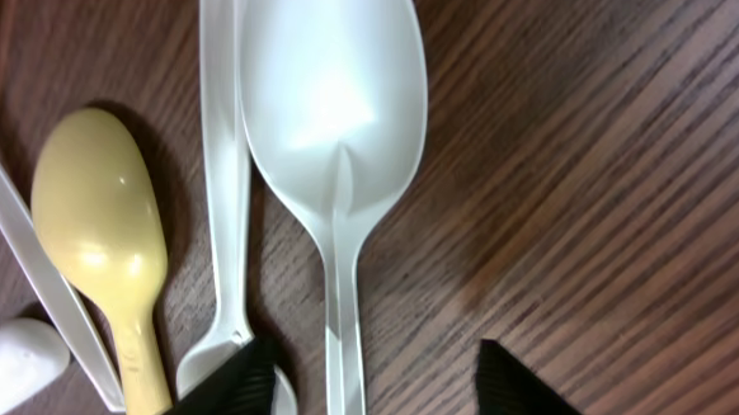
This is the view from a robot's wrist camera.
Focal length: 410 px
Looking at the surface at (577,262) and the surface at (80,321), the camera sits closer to the surface at (577,262).
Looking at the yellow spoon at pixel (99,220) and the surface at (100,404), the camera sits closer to the yellow spoon at pixel (99,220).
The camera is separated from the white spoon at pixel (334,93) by 9 centimetres.
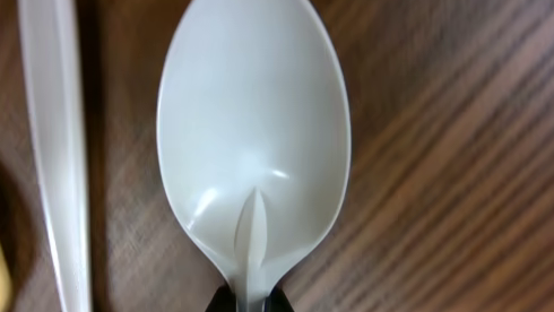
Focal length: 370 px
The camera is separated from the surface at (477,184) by 8 centimetres.
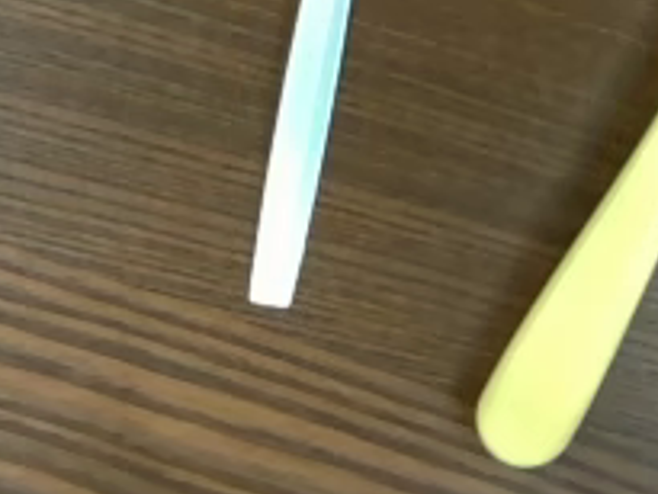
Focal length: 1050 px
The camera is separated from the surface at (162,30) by 21 centimetres.
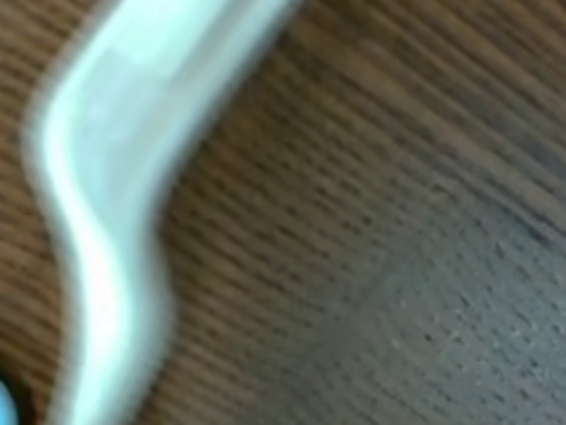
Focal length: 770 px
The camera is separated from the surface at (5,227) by 9 centimetres.
